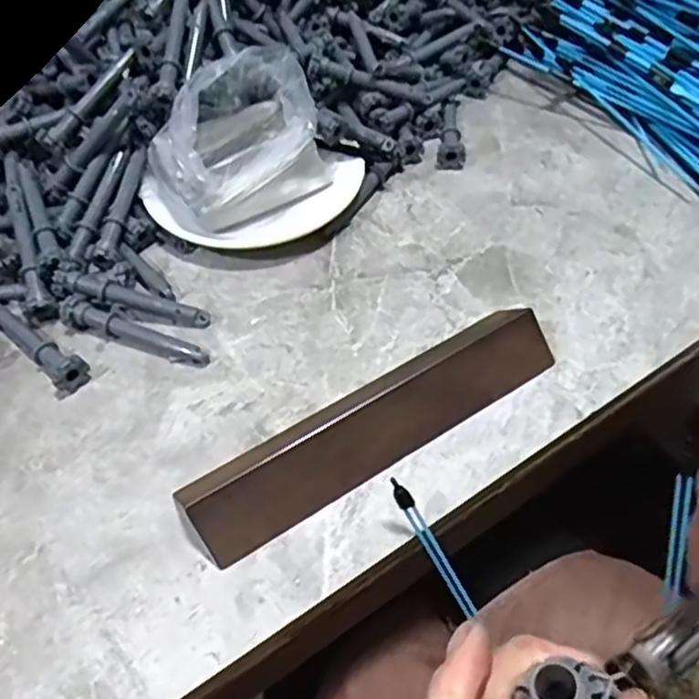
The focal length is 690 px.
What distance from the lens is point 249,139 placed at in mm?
488

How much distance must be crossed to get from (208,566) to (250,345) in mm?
138

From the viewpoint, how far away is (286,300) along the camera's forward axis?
44.4 centimetres

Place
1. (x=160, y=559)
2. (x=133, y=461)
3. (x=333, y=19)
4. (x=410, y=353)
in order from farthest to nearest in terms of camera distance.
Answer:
(x=333, y=19), (x=410, y=353), (x=133, y=461), (x=160, y=559)

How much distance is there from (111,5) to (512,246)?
352 millimetres

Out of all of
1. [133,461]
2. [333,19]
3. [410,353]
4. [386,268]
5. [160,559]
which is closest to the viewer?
[160,559]

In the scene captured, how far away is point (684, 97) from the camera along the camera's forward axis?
0.493m

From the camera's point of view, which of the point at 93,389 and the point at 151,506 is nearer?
the point at 151,506

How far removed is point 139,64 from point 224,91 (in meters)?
0.072

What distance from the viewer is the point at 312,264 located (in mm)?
463

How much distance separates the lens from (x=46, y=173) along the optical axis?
1.598ft

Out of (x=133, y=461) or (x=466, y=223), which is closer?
(x=133, y=461)

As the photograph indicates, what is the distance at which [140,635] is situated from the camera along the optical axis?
12.47 inches

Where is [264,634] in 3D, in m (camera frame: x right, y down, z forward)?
(-0.039, 0.130, 0.315)

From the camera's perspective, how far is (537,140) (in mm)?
537

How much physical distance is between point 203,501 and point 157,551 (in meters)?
0.039

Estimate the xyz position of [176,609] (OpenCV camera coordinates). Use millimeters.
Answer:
(-81, 121, 324)

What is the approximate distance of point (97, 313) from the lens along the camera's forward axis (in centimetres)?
42.6

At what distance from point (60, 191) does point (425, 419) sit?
0.299 meters

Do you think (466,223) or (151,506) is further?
(466,223)

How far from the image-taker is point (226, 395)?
1.307 ft

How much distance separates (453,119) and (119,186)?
26.4 centimetres

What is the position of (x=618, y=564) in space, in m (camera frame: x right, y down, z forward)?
(0.184, 0.147, 0.474)
